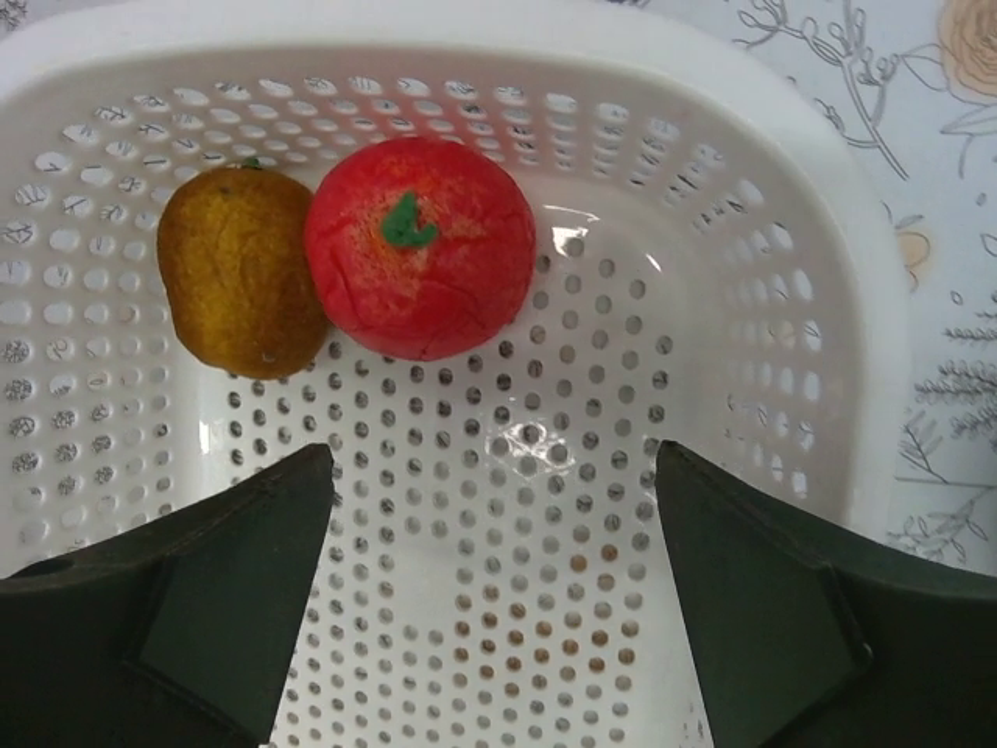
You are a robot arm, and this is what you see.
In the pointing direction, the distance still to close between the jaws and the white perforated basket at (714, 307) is 62 mm.
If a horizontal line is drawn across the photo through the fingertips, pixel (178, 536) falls below it.
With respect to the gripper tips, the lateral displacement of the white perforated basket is 69 mm to the right.
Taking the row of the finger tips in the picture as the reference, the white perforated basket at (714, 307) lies above it.
